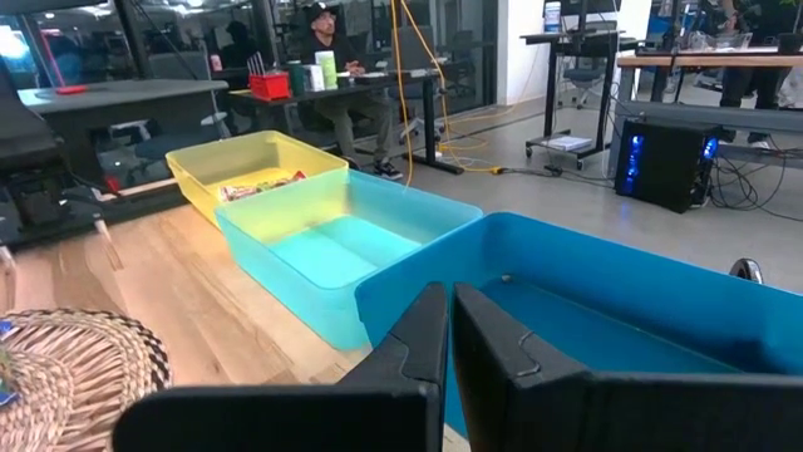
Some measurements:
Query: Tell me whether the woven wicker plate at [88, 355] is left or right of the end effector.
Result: left
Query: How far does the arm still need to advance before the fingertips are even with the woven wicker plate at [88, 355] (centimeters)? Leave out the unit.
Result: 17.9
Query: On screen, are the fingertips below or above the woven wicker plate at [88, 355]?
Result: above
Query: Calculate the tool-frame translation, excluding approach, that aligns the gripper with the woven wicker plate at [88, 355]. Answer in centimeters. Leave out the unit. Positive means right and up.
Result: -27.5, -16.1
